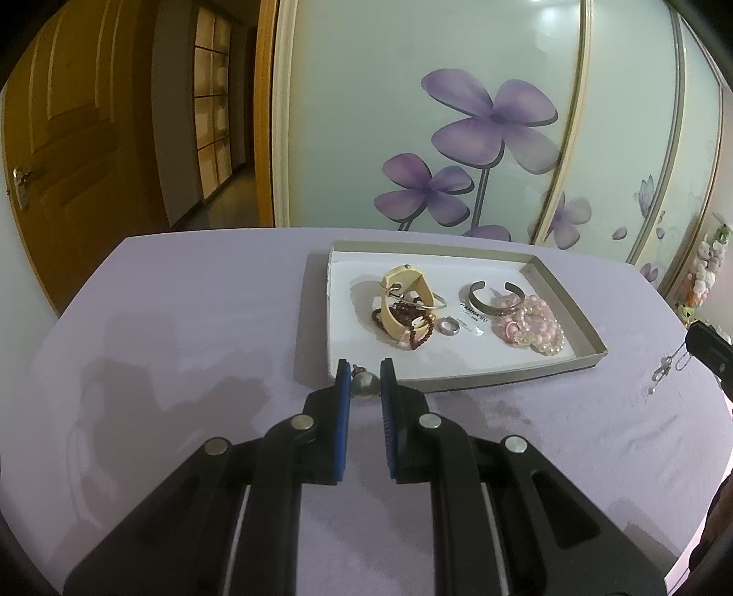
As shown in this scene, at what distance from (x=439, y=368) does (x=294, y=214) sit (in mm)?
625

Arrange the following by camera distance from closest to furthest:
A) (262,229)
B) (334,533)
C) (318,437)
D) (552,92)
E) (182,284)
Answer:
(318,437) → (334,533) → (182,284) → (262,229) → (552,92)

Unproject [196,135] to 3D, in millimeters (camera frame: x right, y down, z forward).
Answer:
(-1466, -1419, 1807)

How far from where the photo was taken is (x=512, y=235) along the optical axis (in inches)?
32.09

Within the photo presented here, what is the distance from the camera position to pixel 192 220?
2.022 m

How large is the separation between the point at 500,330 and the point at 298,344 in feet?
0.668

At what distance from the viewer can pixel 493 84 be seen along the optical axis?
0.504m

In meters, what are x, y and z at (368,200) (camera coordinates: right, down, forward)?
(0.006, -0.262, 0.715)

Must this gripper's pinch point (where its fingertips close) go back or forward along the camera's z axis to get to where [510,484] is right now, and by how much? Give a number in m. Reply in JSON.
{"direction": "back", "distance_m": 0.079}

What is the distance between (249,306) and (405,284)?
0.161 meters

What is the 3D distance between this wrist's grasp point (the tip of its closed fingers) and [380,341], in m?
0.119

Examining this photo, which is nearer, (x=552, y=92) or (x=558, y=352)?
(x=558, y=352)

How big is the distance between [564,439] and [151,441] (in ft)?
1.099

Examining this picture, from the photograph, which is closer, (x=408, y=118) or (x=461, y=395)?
(x=461, y=395)

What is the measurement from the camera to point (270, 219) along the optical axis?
694 millimetres

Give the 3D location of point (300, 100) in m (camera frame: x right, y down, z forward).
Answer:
(-0.151, -0.461, 0.523)

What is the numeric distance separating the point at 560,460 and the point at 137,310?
0.443 meters

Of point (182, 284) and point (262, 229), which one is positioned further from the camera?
point (262, 229)

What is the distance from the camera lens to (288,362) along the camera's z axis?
0.222m

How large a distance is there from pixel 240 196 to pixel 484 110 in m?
2.618

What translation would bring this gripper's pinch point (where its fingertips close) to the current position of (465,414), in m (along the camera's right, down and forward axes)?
(0.079, 0.056, 0.068)

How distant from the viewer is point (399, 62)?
1.560ft

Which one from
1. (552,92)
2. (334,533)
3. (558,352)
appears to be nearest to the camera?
(334,533)

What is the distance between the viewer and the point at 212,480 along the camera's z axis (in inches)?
2.01

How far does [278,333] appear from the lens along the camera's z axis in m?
0.245

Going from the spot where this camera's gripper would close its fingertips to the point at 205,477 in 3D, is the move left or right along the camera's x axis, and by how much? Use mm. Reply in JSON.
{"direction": "left", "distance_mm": 40}

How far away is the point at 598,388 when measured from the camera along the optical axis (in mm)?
216
